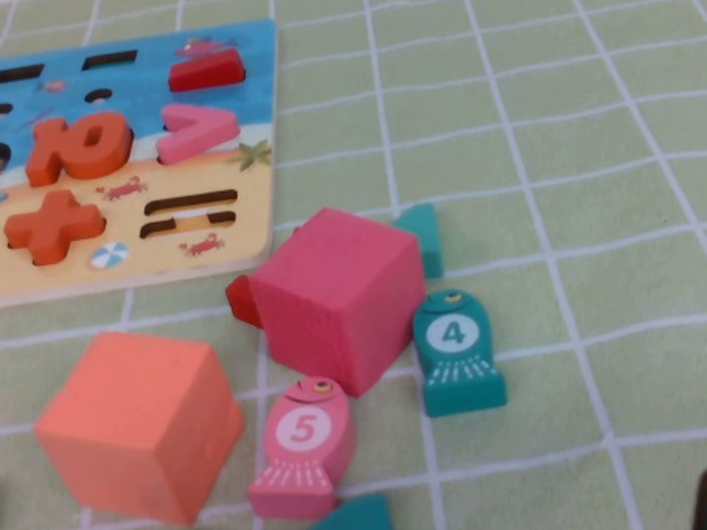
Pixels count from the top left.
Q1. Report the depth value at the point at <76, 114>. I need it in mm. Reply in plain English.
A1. It's about 442 millimetres away.

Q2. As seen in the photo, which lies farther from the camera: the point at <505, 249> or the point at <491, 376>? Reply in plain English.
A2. It would be the point at <505, 249>.

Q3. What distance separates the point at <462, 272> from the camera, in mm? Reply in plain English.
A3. The point at <462, 272> sits about 335 millimetres away.

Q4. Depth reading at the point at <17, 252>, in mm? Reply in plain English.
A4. Depth: 370 millimetres.

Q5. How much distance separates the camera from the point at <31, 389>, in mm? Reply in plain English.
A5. Looks like 322 millimetres.

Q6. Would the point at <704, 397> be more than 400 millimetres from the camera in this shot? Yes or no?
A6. No.

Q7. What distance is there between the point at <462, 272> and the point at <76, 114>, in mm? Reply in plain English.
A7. Close to 211 millimetres.

